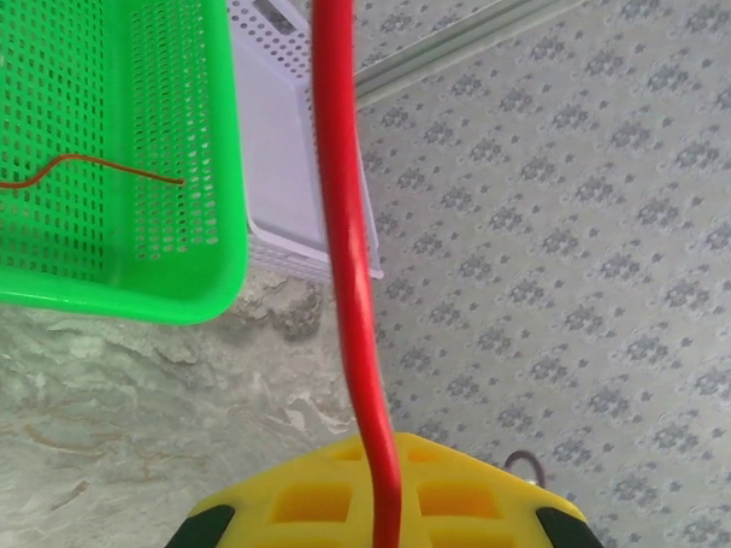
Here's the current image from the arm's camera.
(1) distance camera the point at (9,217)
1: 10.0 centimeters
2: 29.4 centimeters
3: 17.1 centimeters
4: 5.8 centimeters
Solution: 2
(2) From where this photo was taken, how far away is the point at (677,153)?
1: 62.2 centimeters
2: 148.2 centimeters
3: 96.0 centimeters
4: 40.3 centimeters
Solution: 1
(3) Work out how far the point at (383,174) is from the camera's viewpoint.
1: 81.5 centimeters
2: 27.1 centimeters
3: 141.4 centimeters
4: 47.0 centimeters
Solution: 1
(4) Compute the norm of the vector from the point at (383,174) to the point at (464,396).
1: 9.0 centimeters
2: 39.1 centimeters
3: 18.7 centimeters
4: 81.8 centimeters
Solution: 2
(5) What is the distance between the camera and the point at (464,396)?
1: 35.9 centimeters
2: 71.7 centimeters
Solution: 2
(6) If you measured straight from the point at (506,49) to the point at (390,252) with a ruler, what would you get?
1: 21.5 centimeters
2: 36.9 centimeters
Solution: 2
